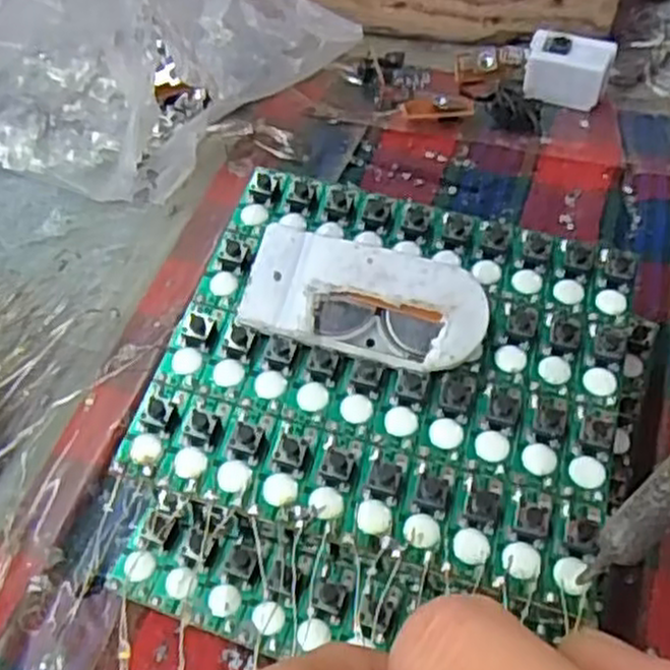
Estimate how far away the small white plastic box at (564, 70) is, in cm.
26.0
